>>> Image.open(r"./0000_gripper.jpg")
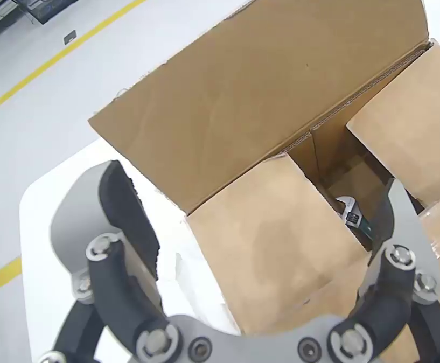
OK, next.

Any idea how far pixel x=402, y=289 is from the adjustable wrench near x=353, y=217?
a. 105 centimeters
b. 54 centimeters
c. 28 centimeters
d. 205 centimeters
c.
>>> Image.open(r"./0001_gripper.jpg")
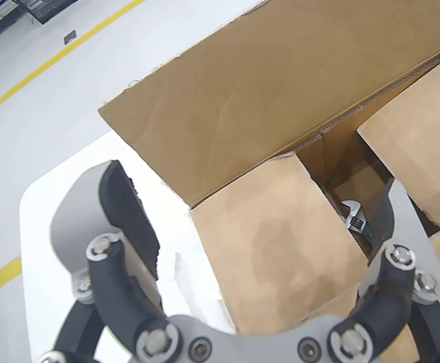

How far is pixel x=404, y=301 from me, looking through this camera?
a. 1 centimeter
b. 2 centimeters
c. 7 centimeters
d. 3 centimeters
c.
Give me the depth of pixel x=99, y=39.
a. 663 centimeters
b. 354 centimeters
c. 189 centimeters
c.
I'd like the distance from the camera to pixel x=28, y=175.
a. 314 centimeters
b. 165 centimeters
b.
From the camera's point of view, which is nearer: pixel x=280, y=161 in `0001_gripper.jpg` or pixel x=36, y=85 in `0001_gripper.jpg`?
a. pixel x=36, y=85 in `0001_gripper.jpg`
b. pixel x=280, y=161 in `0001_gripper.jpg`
b.
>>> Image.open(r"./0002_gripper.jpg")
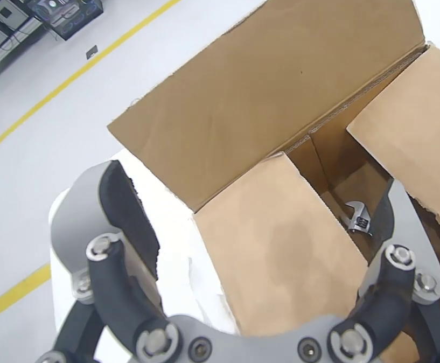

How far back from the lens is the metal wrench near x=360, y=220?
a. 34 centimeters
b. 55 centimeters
a.
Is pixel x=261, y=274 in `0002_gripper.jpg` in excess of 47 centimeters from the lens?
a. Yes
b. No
b.
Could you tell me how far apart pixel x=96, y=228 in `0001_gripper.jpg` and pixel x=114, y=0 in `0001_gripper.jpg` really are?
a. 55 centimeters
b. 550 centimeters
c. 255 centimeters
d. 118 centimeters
c.
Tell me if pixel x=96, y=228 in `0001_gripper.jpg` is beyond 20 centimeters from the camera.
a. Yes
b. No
b.
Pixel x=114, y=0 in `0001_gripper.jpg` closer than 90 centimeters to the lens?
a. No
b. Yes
a.
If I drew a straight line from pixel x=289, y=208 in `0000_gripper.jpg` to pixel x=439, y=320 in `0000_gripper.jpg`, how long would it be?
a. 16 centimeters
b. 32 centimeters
a.
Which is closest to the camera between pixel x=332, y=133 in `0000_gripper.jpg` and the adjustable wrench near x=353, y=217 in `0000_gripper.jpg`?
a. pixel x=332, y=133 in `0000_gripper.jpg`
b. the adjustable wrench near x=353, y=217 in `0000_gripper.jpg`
a.
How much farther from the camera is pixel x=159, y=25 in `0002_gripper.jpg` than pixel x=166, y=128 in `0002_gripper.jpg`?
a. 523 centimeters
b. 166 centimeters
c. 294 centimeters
b.
